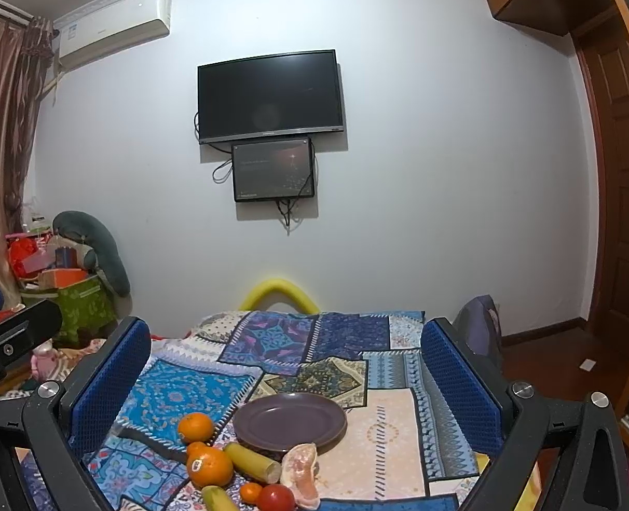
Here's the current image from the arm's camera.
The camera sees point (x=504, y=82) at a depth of 142.9 centimeters.
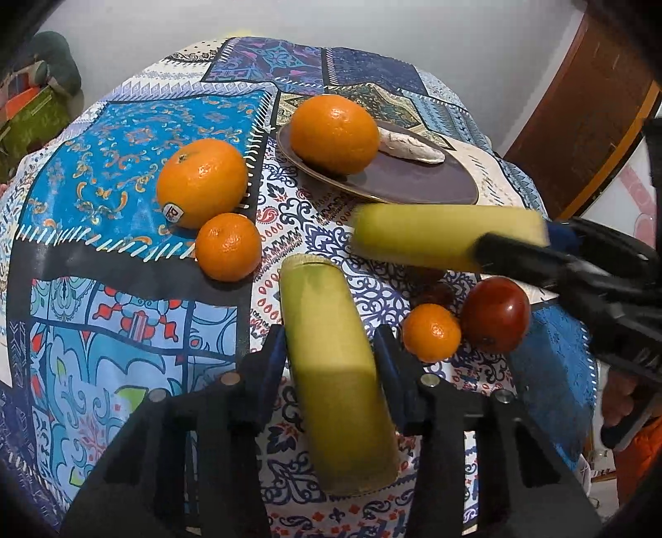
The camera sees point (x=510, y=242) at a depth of 8.6 centimeters.
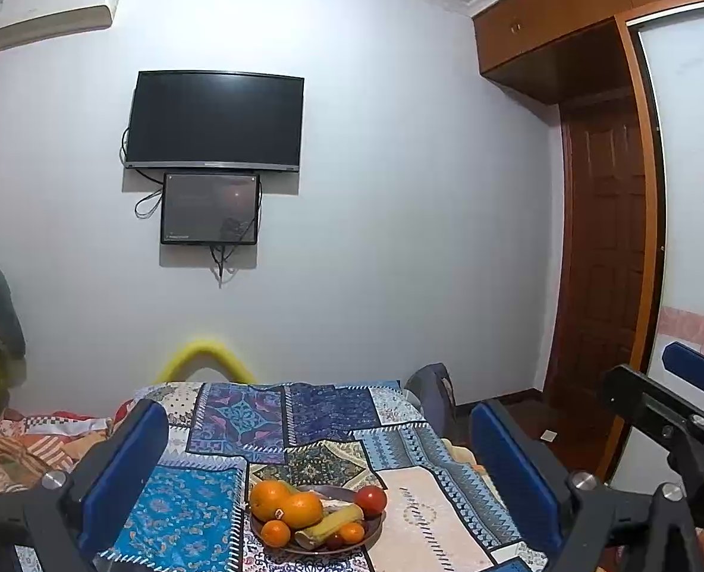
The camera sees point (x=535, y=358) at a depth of 223.4 centimeters.
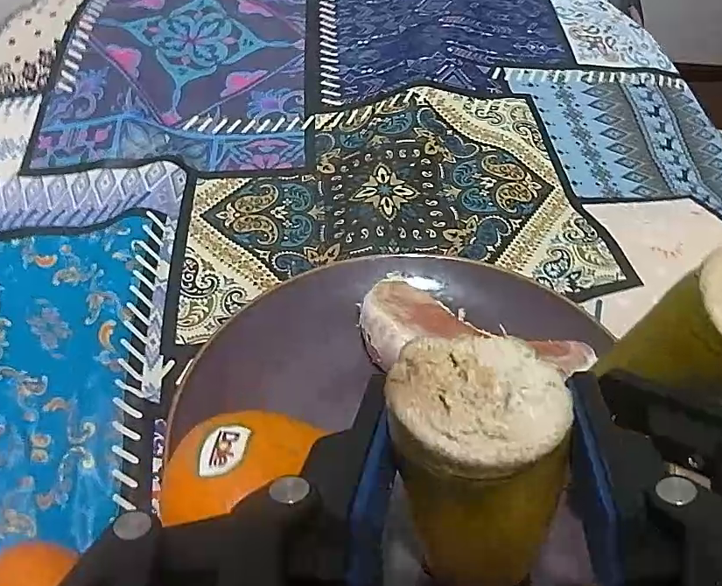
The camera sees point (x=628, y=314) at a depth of 24.1 centimeters.
